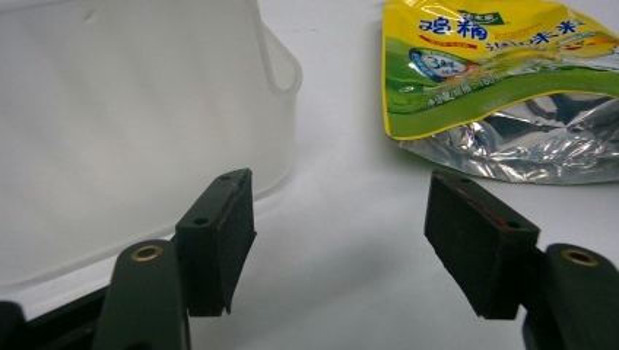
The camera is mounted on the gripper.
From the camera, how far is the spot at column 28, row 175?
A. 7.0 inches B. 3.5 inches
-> B
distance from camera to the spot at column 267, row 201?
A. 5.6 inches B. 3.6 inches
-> A
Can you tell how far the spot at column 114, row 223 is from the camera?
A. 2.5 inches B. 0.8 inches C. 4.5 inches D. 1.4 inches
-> C
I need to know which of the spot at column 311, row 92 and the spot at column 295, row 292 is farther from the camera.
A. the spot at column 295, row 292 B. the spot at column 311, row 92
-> B
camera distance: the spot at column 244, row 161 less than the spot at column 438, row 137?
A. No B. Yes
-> B
